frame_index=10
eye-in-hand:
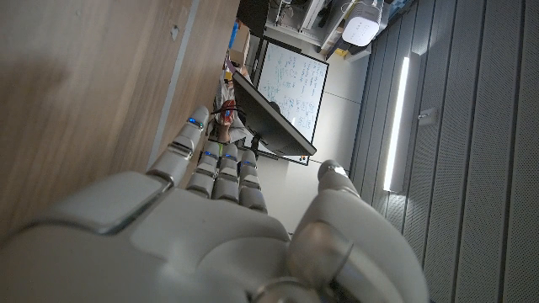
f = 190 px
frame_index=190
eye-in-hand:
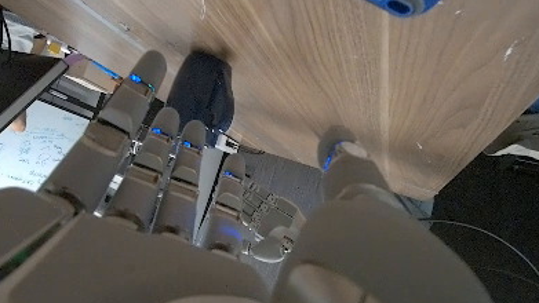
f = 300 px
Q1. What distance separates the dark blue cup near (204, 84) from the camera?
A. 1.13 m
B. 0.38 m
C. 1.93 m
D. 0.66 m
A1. B

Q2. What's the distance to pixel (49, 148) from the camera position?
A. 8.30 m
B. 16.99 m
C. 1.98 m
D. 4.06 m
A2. C

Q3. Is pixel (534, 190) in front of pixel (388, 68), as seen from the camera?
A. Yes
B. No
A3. B

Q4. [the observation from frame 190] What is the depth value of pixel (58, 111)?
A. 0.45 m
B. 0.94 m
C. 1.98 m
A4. C

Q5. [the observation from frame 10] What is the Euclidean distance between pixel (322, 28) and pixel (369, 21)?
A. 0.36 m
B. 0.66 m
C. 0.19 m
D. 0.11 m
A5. B

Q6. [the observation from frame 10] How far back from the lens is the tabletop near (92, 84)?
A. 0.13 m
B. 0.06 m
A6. A

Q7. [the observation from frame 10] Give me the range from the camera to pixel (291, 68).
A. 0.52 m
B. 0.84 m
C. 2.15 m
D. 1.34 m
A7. C

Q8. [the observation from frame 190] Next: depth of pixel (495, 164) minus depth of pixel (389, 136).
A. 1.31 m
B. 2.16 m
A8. A

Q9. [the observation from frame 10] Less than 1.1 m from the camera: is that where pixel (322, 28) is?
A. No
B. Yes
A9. A

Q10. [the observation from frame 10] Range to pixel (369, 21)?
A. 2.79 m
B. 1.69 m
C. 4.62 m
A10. B

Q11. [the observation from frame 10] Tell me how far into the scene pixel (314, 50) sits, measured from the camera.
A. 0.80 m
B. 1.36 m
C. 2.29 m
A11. C

